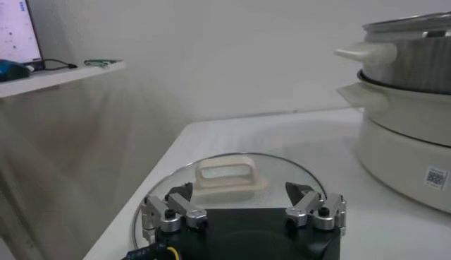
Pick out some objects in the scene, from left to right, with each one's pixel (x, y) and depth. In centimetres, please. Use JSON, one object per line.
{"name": "white wall shelf", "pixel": [39, 80], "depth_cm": 37.3}
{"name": "glass pot lid", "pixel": [235, 180], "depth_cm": 32.4}
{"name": "metal steamer pot", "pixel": [413, 54], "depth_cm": 24.5}
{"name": "white electric cooking pot", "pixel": [423, 116], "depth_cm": 25.2}
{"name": "glass pot lid", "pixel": [435, 21], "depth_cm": 22.2}

